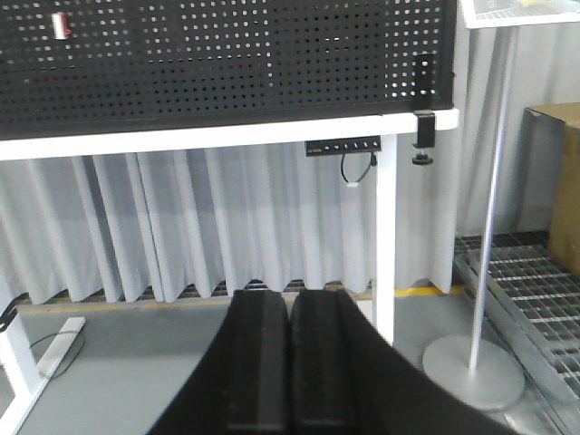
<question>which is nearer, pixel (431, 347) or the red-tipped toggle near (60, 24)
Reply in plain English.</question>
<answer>Pixel (431, 347) and the red-tipped toggle near (60, 24) differ in depth, and the closer of them is the red-tipped toggle near (60, 24).</answer>
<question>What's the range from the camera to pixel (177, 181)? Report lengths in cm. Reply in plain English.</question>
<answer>The z-distance from the camera to pixel (177, 181) is 155.4 cm.</answer>
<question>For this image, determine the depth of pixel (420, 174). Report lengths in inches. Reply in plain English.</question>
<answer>Pixel (420, 174) sits 62.3 in from the camera.</answer>
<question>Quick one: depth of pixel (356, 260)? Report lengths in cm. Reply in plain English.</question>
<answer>The distance between the lens and pixel (356, 260) is 166.1 cm.</answer>
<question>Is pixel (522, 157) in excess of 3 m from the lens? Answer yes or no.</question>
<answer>No.</answer>
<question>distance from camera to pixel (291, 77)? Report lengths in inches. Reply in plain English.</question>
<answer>From the lens, pixel (291, 77) is about 29.7 in away.</answer>
